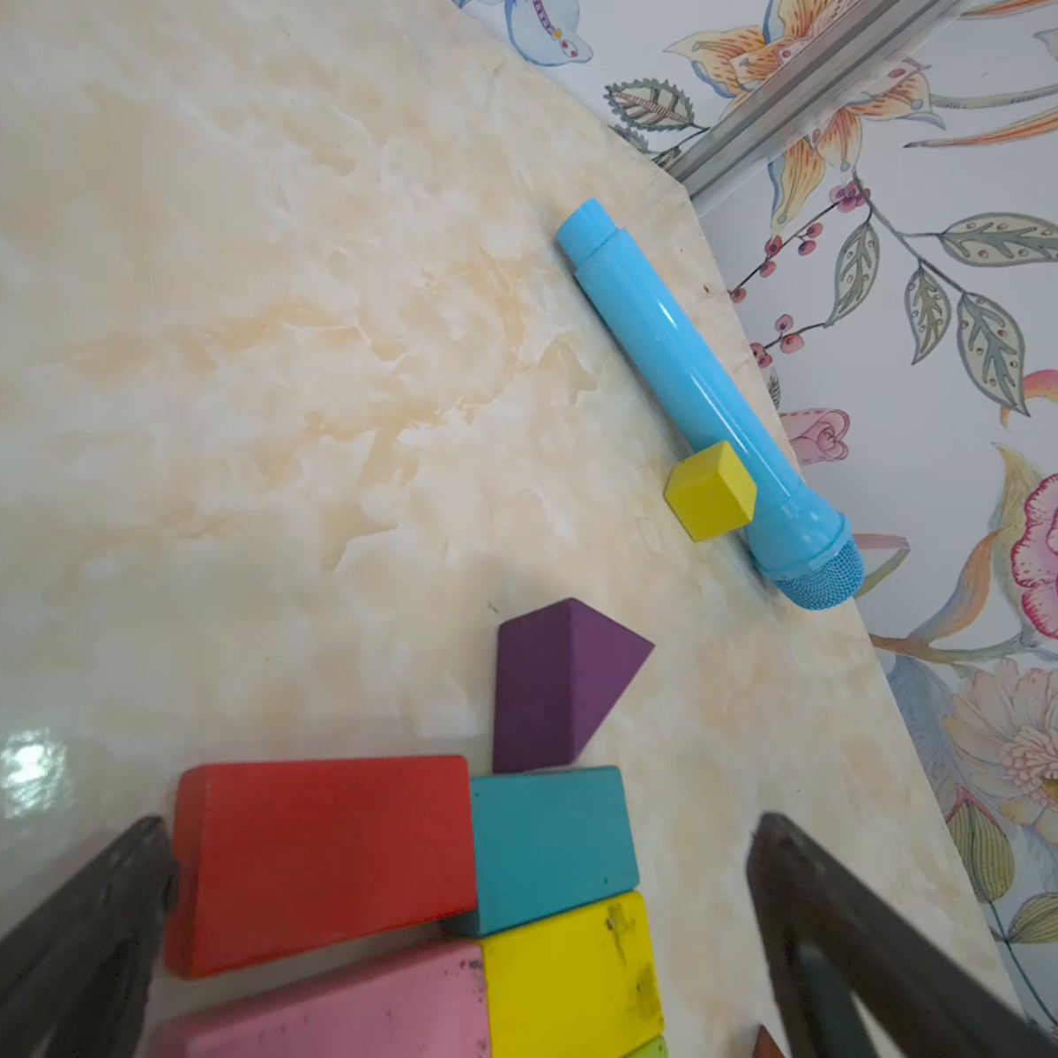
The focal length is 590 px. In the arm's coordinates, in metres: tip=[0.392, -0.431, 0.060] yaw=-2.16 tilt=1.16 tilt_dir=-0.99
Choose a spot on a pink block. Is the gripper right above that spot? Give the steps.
Pink block: at (406, 1004)
Going straight down, the gripper lands at: (363, 856)
Error right in the picture ≈ 0.013 m
Error up in the picture ≈ -0.023 m
Picture right, in the arm's axes = (cos(yaw), sin(yaw)) = (cos(-2.16), sin(-2.16)) = (-0.556, -0.831)
Picture up, in the arm's axes = (-sin(yaw), cos(yaw)) = (0.831, -0.556)
Move = error right × picture right + error up × picture up = 0.013 × (-0.556, -0.831) + (-0.023) × (0.831, -0.556) = (-0.026, 0.002) m
Target = tip + move = (0.392, -0.431) + (-0.026, 0.002) = (0.366, -0.429) m
Length of the move = √((-0.026)² + 0.002²) = 0.026 m
Lined up (within 0.02 m)? 0.026 ≥ 0.02, so no
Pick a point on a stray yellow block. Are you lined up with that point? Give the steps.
Stray yellow block: at (570, 972)
Going straight down, the gripper lands at: (363, 856)
Error right in the picture ≈ 0.059 m
Error up in the picture ≈ -0.020 m
Picture right, in the arm's axes = (cos(yaw), sin(yaw)) = (cos(-2.16), sin(-2.16)) = (-0.556, -0.831)
Picture up, in the arm's axes = (-sin(yaw), cos(yaw)) = (0.831, -0.556)
Move = error right × picture right + error up × picture up = 0.059 × (-0.556, -0.831) + (-0.020) × (0.831, -0.556) = (-0.049, -0.038) m
Target = tip + move = (0.392, -0.431) + (-0.049, -0.038) = (0.343, -0.469) m
Length of the move = √((-0.049)² + (-0.038)²) = 0.062 m
Lined up (within 0.02 m)? 0.062 ≥ 0.02, so no
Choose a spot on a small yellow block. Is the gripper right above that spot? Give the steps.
Small yellow block: at (711, 490)
Going straight down, the gripper lands at: (363, 856)
Error right in the picture ≈ 0.168 m
Error up in the picture ≈ 0.143 m
Picture right, in the arm's axes = (cos(yaw), sin(yaw)) = (cos(-2.16), sin(-2.16)) = (-0.556, -0.831)
Picture up, in the arm's axes = (-sin(yaw), cos(yaw)) = (0.831, -0.556)
Move = error right × picture right + error up × picture up = 0.168 × (-0.556, -0.831) + 0.143 × (0.831, -0.556) = (0.025, -0.219) m
Target = tip + move = (0.392, -0.431) + (0.025, -0.219) = (0.417, -0.650) m
Length of the move = √(0.025² + (-0.219)²) = 0.220 m
Lined up (within 0.02 m)? 0.220 ≥ 0.02, so no
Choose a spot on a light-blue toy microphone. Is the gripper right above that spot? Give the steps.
Light-blue toy microphone: at (800, 538)
Going straight down, the gripper lands at: (363, 856)
Error right in the picture ≈ 0.230 m
Error up in the picture ≈ 0.137 m
Picture right, in the arm's axes = (cos(yaw), sin(yaw)) = (cos(-2.16), sin(-2.16)) = (-0.556, -0.831)
Picture up, in the arm's axes = (-sin(yaw), cos(yaw)) = (0.831, -0.556)
Move = error right × picture right + error up × picture up = 0.230 × (-0.556, -0.831) + 0.137 × (0.831, -0.556) = (-0.014, -0.267) m
Target = tip + move = (0.392, -0.431) + (-0.014, -0.267) = (0.378, -0.698) m
Length of the move = √((-0.014)² + (-0.267)²) = 0.267 m
Lined up (within 0.02 m)? 0.267 ≥ 0.02, so no
